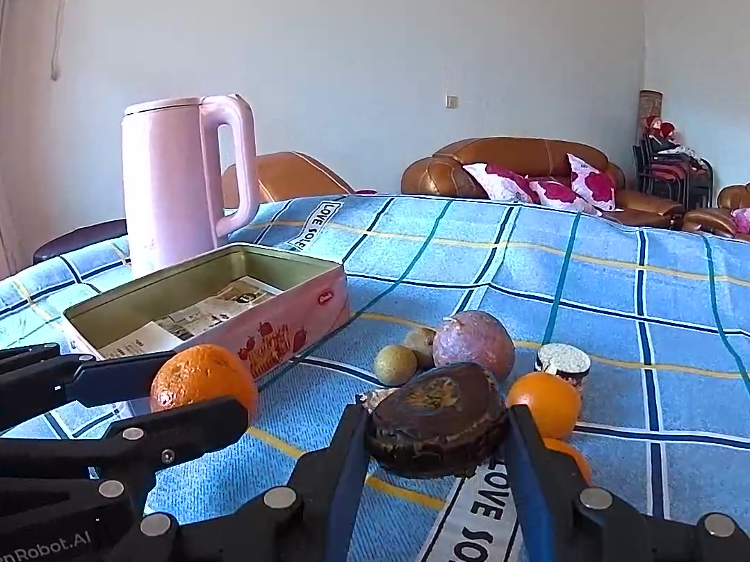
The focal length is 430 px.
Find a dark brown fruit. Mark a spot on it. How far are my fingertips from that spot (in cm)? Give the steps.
Where the fingertips would meet: pixel (436, 422), depth ≈ 12.9 cm
Dark brown fruit: pixel (436, 418), depth ≈ 10.6 cm
Forward = object depth - fingertip depth = 10.6 - 12.9 = -2.3 cm
Right of the fingertips ≈ 0.0 cm
Down from the fingertips ≈ -0.8 cm
Distance = √(forward² + right² + down²) = √((-2.3)² + 0.0² + (-0.8)²) = 2.4 cm
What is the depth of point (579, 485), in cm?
8.1
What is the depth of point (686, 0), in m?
2.995
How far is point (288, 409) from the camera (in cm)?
23.2
